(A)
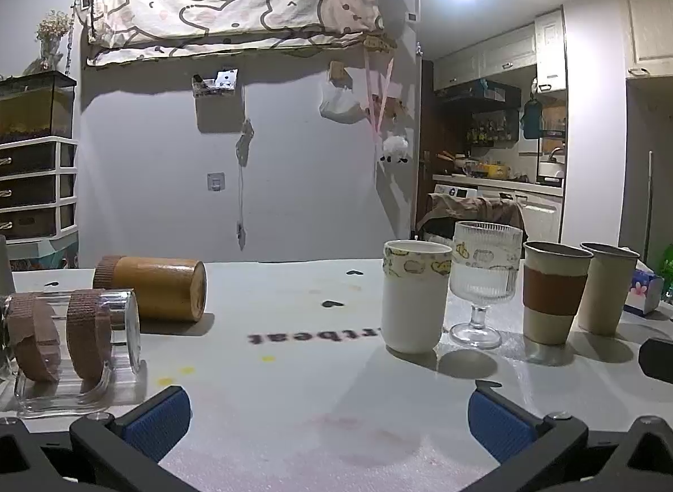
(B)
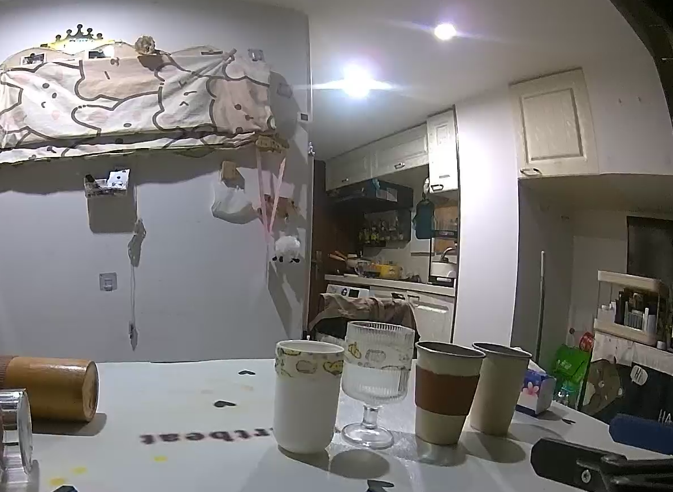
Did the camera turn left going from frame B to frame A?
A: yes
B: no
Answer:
A
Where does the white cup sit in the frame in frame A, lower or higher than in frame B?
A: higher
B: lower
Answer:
A
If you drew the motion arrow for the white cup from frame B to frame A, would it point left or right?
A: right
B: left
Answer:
A
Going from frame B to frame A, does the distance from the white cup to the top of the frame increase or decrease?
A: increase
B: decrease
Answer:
B
